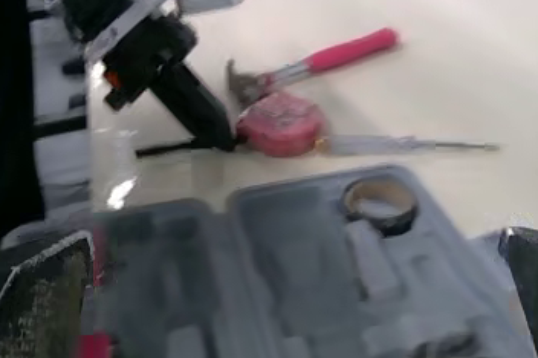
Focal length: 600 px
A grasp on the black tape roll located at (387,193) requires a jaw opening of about four centimetres.
